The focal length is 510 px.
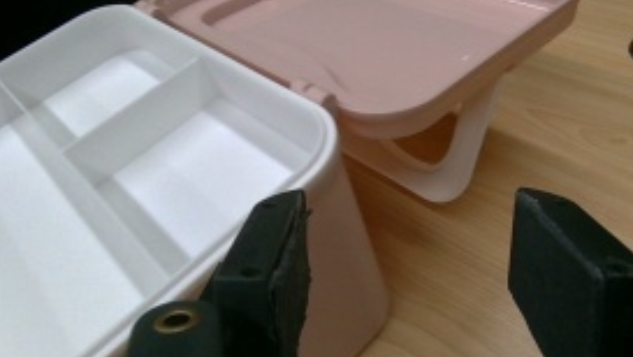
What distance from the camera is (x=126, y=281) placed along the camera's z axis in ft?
0.65

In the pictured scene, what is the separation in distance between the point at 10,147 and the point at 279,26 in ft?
0.54

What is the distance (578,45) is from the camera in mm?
363

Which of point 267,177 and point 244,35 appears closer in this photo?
point 267,177

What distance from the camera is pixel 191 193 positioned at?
0.720 ft

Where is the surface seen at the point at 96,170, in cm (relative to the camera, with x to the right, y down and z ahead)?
(-9.8, -0.3, 23.6)

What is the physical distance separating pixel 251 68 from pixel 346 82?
51mm

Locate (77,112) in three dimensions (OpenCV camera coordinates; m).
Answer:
(-0.128, -0.036, 0.288)

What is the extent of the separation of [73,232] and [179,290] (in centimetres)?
10.3

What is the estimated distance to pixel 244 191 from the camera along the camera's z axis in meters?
0.21

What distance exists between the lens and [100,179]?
23.8cm

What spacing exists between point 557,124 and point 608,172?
0.166 ft

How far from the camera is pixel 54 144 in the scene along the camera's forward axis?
0.24m

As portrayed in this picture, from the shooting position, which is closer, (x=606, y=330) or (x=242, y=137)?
(x=606, y=330)

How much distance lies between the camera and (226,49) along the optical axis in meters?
0.26

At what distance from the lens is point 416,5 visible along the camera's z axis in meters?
0.31

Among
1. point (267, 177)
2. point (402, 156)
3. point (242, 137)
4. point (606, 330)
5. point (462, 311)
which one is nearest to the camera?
point (606, 330)

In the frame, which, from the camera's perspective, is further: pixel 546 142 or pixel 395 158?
pixel 546 142

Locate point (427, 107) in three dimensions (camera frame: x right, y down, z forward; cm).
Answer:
(4.5, -2.8, 20.0)

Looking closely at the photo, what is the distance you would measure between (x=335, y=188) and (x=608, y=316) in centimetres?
12.3

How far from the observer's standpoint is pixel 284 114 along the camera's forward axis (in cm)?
21.2

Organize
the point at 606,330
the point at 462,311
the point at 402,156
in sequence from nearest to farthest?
the point at 606,330, the point at 462,311, the point at 402,156

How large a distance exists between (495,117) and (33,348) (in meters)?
0.29
